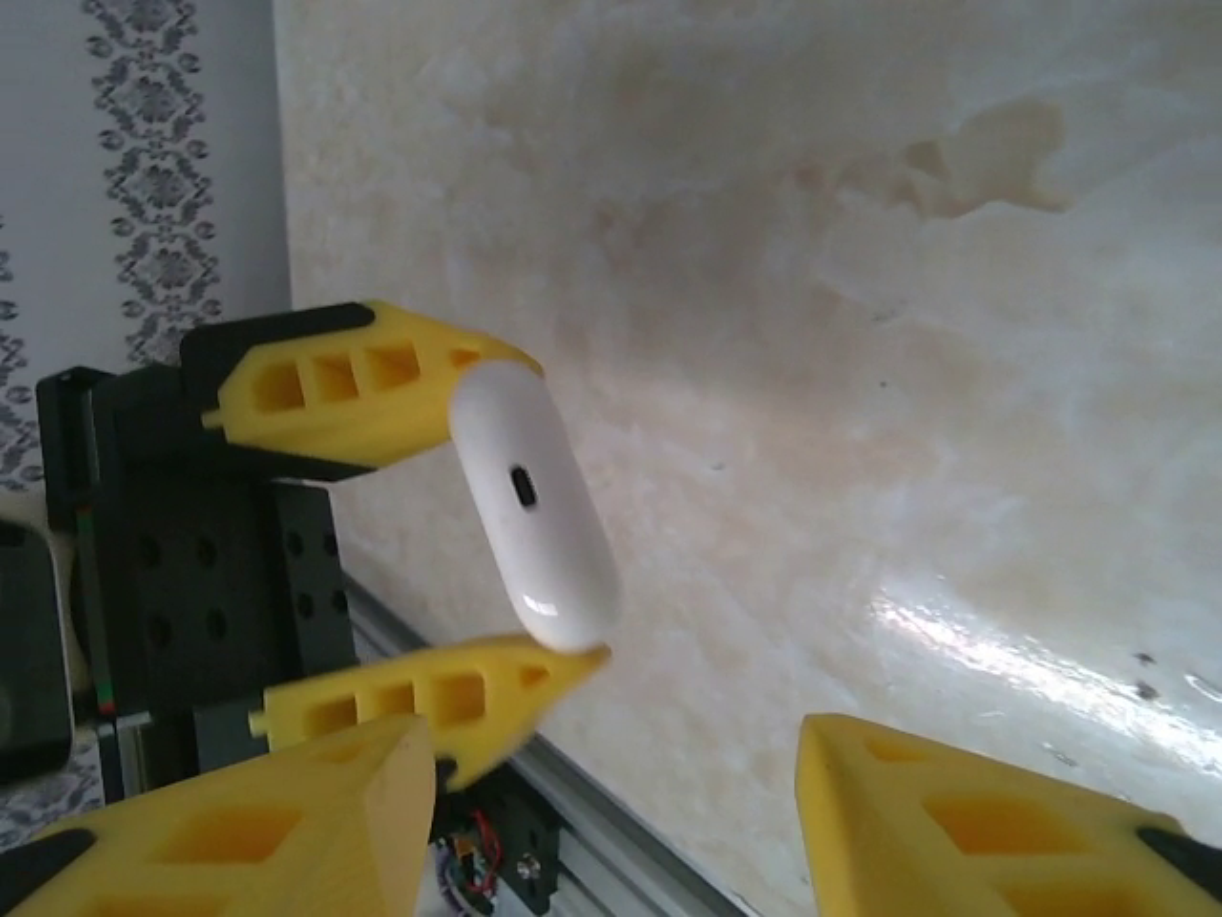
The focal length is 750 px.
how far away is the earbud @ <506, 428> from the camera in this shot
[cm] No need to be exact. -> 14 centimetres.
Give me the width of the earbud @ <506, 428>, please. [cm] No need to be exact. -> 2 centimetres.
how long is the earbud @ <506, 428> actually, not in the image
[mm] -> 57 millimetres.
